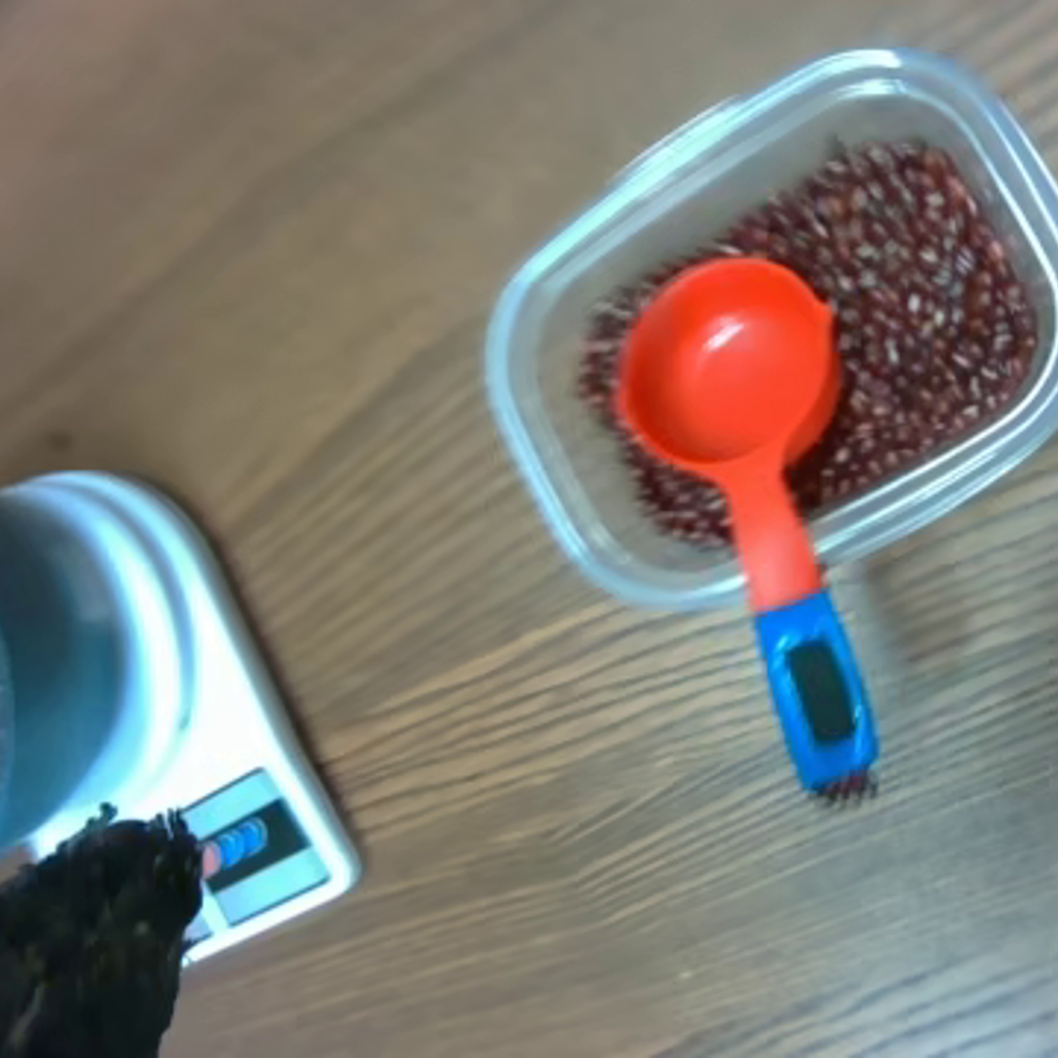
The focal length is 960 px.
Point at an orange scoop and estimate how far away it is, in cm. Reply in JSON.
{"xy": [727, 354], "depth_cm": 29.5}
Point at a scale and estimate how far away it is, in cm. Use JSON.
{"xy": [198, 759], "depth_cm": 39.7}
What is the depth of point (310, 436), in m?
0.39
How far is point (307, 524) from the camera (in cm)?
39.7
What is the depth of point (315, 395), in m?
0.39
